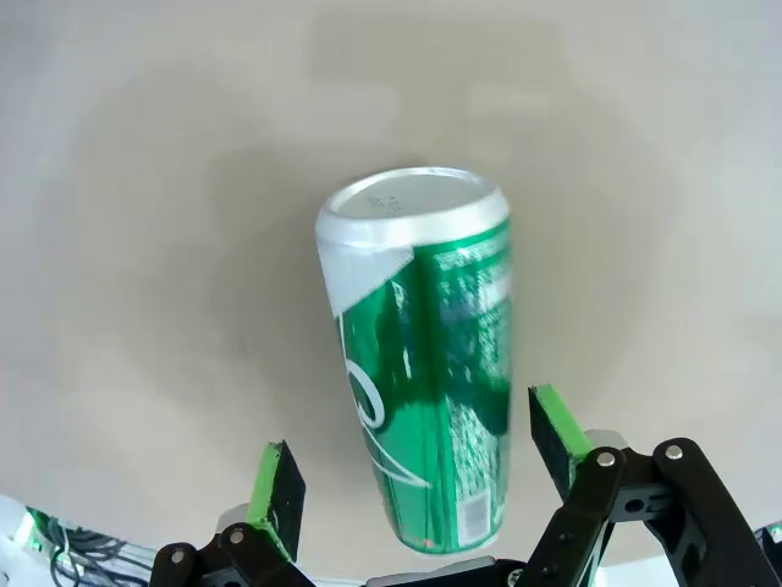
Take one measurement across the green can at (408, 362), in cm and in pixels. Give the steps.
Real span ≈ 4.8 cm
Edges: (346, 366), (510, 356)
Span in the image = √((510 - 346)² + (366 - 356)²) = 164 px
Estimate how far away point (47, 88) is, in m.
0.12
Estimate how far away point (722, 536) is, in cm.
7.4
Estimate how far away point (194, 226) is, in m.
0.14
